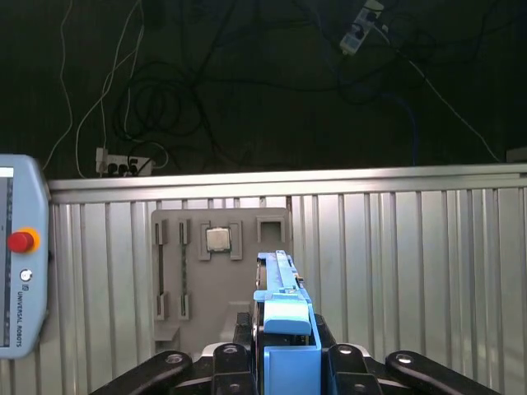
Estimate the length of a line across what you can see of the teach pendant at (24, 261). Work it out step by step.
True span ≈ 28.8 cm
Opposite edges: (24, 155), (24, 356)
Span in pixels = 356 − 155 = 201 px
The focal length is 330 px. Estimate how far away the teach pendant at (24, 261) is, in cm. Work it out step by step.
Distance from the camera = focal length × true span / span in pixels = 330 × 28.8 / 201 = 47.3 cm
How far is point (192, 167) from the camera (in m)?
1.314
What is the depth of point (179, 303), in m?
0.476
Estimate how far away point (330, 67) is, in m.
1.318
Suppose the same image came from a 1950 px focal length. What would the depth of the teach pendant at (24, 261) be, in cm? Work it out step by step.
Distance from the camera = focal length × true span / span in pixels = 1950 × 28.8 / 201 = 279.4 cm
